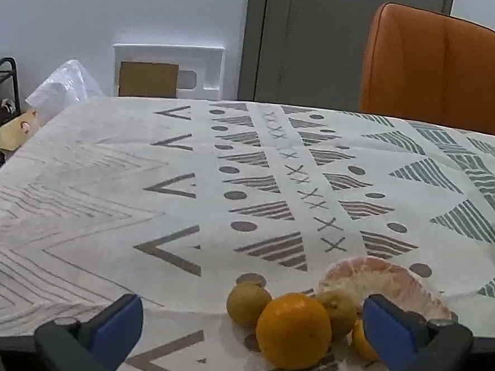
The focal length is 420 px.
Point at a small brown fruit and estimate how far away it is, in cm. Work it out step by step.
Location: (247, 304)
Edges: (234, 323), (257, 284)
Apparent size = √((257 − 234)² + (323 − 284)²) = 45 px
Actual size ≈ 2.5 cm
Distance = focal length × actual size ÷ apparent size = 420 × 2.5 ÷ 45 = 23.3 cm
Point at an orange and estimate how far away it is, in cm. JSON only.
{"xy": [294, 330], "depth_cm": 19.0}
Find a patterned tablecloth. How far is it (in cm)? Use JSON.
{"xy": [47, 231], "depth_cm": 26.7}
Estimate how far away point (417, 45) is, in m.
0.75
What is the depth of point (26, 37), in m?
1.48
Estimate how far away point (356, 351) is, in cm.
21.3
